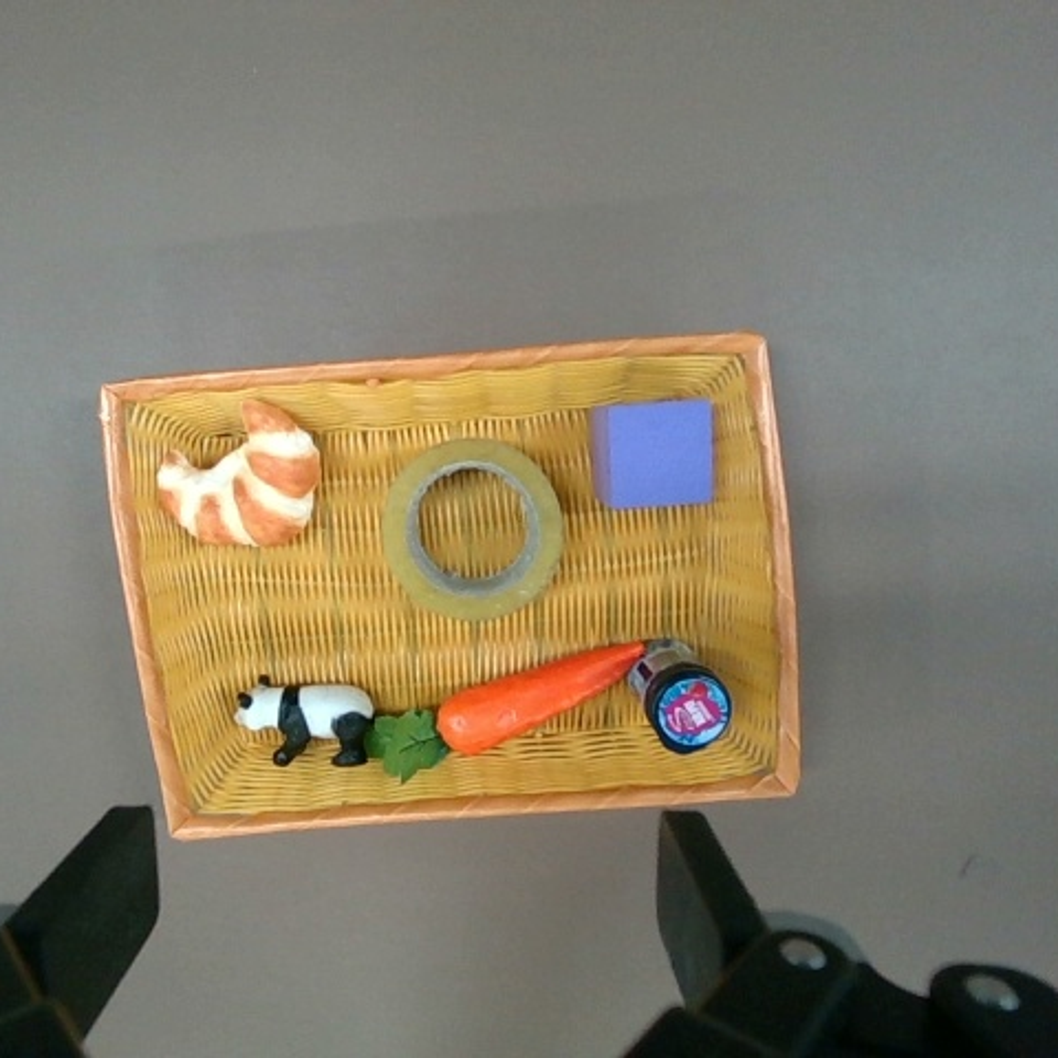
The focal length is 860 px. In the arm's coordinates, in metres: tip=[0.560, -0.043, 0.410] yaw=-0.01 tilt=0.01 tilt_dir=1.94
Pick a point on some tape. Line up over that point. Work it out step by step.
Tape: at (446, 594)
Where the gripper would land: (448, 594)
Offset right in the picture: about -0.001 m
Offset up in the picture: about 0.001 m
Picture right, in the arm's axes = (cos(yaw), sin(yaw)) = (cos(-0.01), sin(-0.01)) = (1.000, -0.010)
Picture up, in the arm's axes = (-sin(yaw), cos(yaw)) = (0.010, 1.000)
Move = offset right * picture right + offset up * picture up = -0.001 * (1.000, -0.010) + 0.001 * (0.010, 1.000) = (-0.001, 0.001) m
New position = tip + move = (0.560, -0.043) + (-0.001, 0.001) = (0.559, -0.042) m
Distance to move = sqrt((-0.001)^2 + 0.001^2) = 0.001 m
Lined up before the move (within 0.02 m)? 0.001 < 0.02, so yes
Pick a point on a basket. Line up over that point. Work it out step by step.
Basket: at (309, 611)
Where the gripper would land: (448, 594)
Offset right in the picture: about -0.094 m
Offset up in the picture: about -0.016 m
Picture right, in the arm's axes = (cos(yaw), sin(yaw)) = (cos(-0.01), sin(-0.01)) = (1.000, -0.010)
Picture up, in the arm's axes = (-sin(yaw), cos(yaw)) = (0.010, 1.000)
Move = offset right * picture right + offset up * picture up = -0.094 * (1.000, -0.010) + (-0.016) * (0.010, 1.000) = (-0.094, -0.015) m
New position = tip + move = (0.560, -0.043) + (-0.094, -0.015) = (0.466, -0.058) m
Distance to move = sqrt((-0.094)^2 + (-0.015)^2) = 0.095 m
Lined up before the move (within 0.02 m)? 0.095 >= 0.02, so no
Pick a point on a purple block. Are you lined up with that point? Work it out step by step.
Purple block: at (653, 450)
Where the gripper would land: (448, 594)
Offset right in the picture: about 0.122 m
Offset up in the picture: about 0.086 m
Picture right, in the arm's axes = (cos(yaw), sin(yaw)) = (cos(-0.01), sin(-0.01)) = (1.000, -0.010)
Picture up, in the arm's axes = (-sin(yaw), cos(yaw)) = (0.010, 1.000)
Move = offset right * picture right + offset up * picture up = 0.122 * (1.000, -0.010) + 0.086 * (0.010, 1.000) = (0.123, 0.085) m
New position = tip + move = (0.560, -0.043) + (0.123, 0.085) = (0.683, 0.042) m
Distance to move = sqrt(0.123^2 + 0.085^2) = 0.150 m
Lined up (within 0.02 m)? 0.150 >= 0.02, so no
